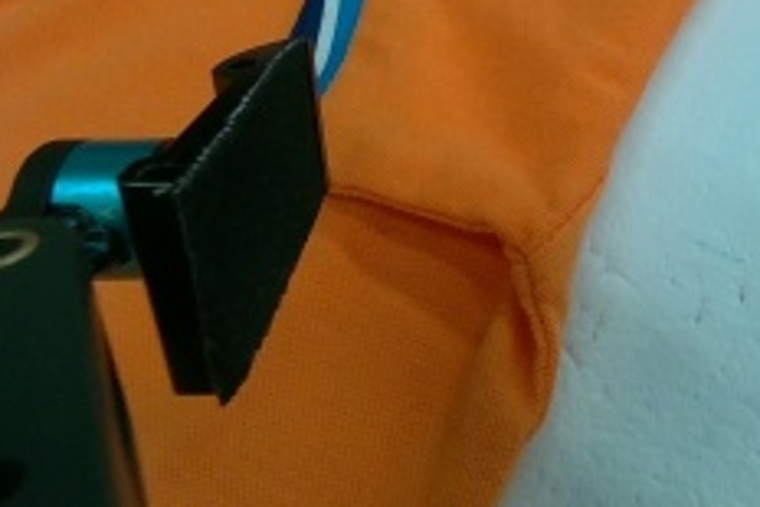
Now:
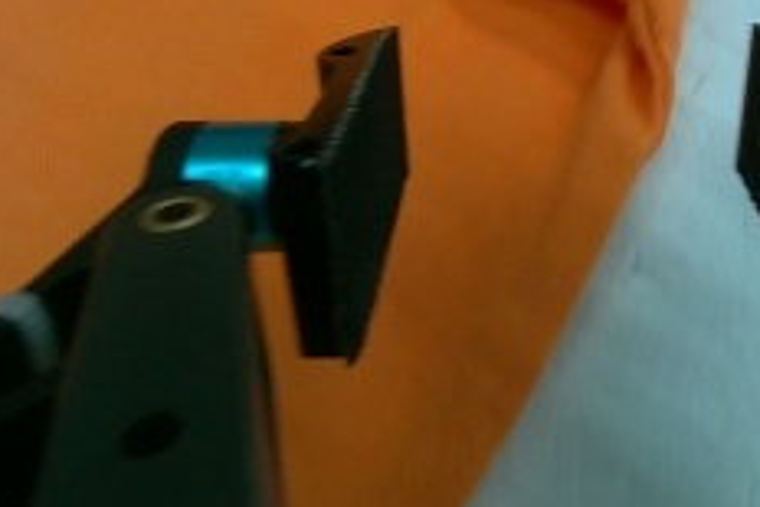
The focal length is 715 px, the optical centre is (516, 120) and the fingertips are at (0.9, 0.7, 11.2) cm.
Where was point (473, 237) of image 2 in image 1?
out of view
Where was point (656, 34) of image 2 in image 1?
[539, 298]
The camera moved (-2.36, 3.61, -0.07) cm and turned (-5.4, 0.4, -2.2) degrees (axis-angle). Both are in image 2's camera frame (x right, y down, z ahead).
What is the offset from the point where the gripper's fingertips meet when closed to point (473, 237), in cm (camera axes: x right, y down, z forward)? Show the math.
Same point in image 1: out of view, so can't triangulate
Estimated depth ≈ 12.5 cm
Right of the camera = (x - centre x) · depth / focal length = (473 - 516) · 12.5 / 715 = -0.8 cm
Down from the camera = (y - centre y) · depth / focal length = (237 - 120) · 12.5 / 715 = 2.0 cm
Offset = (right, down, depth) - fingertips = (-0.8, 2.0, 12.5) - (0.9, 0.7, 11.2) = (-1.7, 1.3, 1.3) cm
Would closing now pinch that exact spot? maybe
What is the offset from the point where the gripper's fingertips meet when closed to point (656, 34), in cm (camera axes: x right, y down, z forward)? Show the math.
Same point in image 1: (539, 298)
Lens distortion: small
Without the rotation = (539, 298) rotated by (5.4, -0.4, 2.2) degrees = (528, 229)
Disparity in y = 229 - 34 = 195 px
Pixels from centre = 229 - 120 = 109 px
Depth = (focal length · move down - pixels from centre · move ahead) / disparity = (715 · 3.61 - 109 · (-0.07)) / 195 = (2581.15 - (-7.63)) / 195 = 2588.78 / 195 = 13.3 cm
Right of the camera = (x - centre x) · depth / focal length = (656 - 516) · 13.3 / 715 = 2.6 cm
Down from the camera = (y - centre y) · depth / focal length = (34 - 120) · 13.3 / 715 = -1.6 cm
Offset = (right, down, depth) - fingertips = (2.6, -1.6, 13.3) - (0.9, 0.7, 11.2) = (1.7, -2.3, 2.1) cm
Would closing now pinch that exact spot? no
